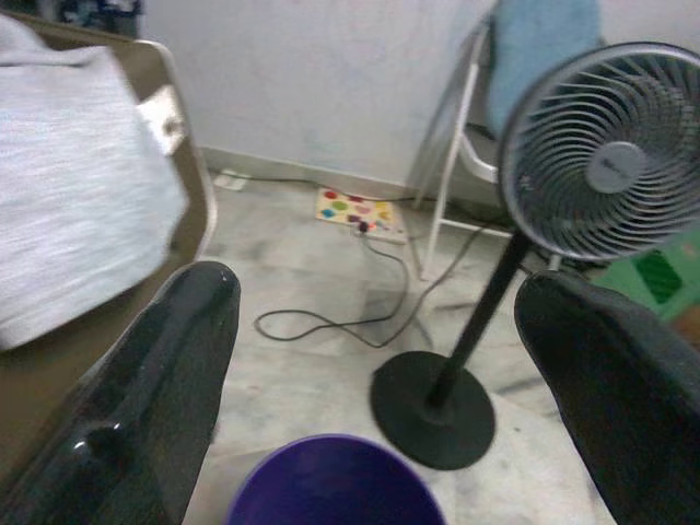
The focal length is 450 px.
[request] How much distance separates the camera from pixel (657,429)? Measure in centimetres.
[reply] 6.2 cm.
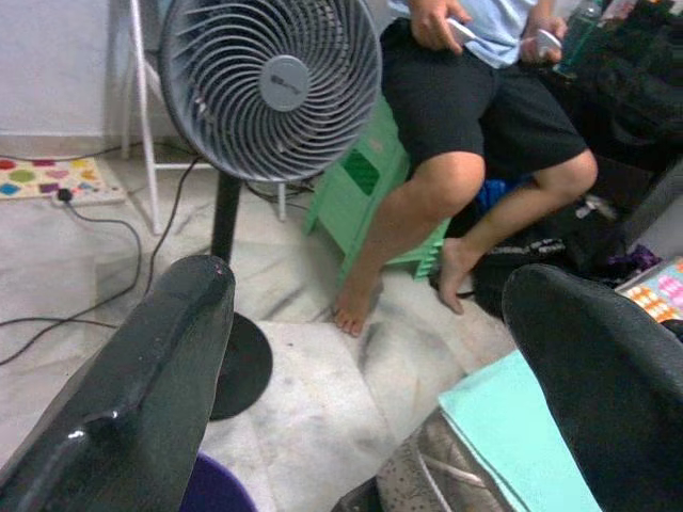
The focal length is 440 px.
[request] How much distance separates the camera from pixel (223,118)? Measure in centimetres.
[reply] 49.7 cm.
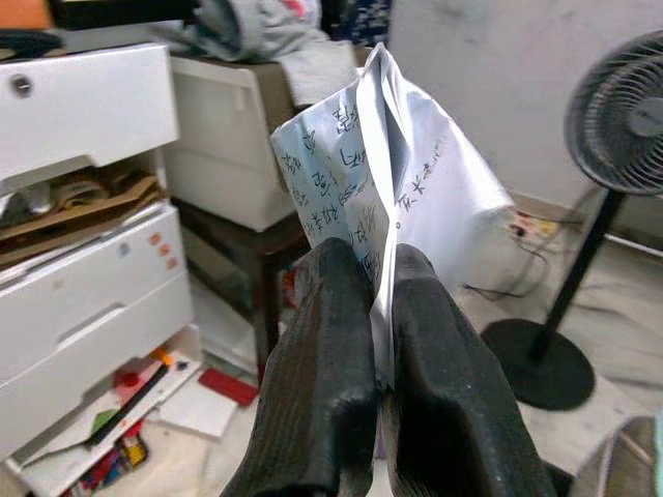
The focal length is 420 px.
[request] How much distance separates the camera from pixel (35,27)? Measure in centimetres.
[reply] 48.9 cm.
